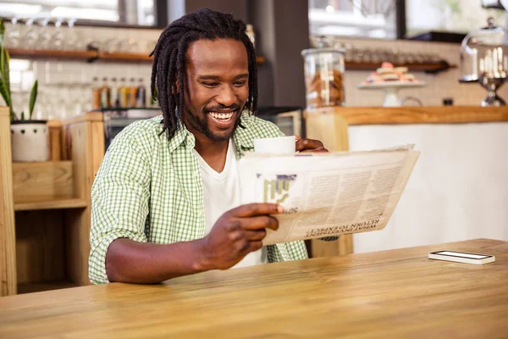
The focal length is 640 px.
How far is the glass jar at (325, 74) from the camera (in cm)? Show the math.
Edges: (322, 48), (322, 107)
Physical size ≈ 24.0 cm
Apparent size = 107 - 48 = 59 px
Depth = focal length × physical size / apparent size = 640 × 24.0 / 59 = 260.3 cm
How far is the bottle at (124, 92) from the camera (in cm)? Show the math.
Edges: (123, 80), (123, 107)
Physical size ≈ 20.2 cm
Apparent size = 107 - 80 = 27 px
Depth = focal length × physical size / apparent size = 640 × 20.2 / 27 = 478.8 cm
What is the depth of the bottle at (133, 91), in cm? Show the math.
Edges: (133, 77), (133, 107)
Physical size ≈ 21.8 cm
Apparent size = 107 - 77 = 30 px
Depth = focal length × physical size / apparent size = 640 × 21.8 / 30 = 465.1 cm
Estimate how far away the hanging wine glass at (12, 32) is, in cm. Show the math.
Edges: (12, 21), (12, 47)
Physical size ≈ 18.1 cm
Apparent size = 47 - 21 = 26 px
Depth = focal length × physical size / apparent size = 640 × 18.1 / 26 = 445.5 cm
